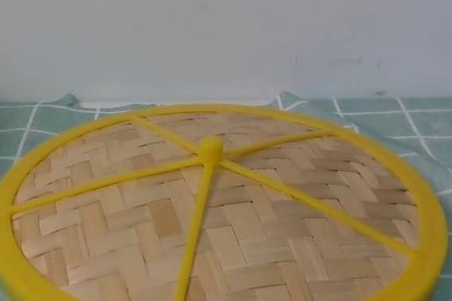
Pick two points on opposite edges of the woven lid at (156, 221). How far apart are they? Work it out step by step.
Real span ~ 22.2 cm
Edge pixels: (13, 221), (418, 221)
Apparent span = 418 - 13 = 405 px
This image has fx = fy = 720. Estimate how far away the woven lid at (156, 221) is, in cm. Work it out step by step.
Distance = focal length * real span / apparent span = 720 * 22.2 / 405 = 39.5 cm
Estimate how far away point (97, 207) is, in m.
0.409
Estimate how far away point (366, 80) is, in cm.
57.2
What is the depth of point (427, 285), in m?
0.350
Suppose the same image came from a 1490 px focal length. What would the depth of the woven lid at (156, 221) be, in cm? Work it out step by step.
Distance = focal length * real span / apparent span = 1490 * 22.2 / 405 = 81.7 cm
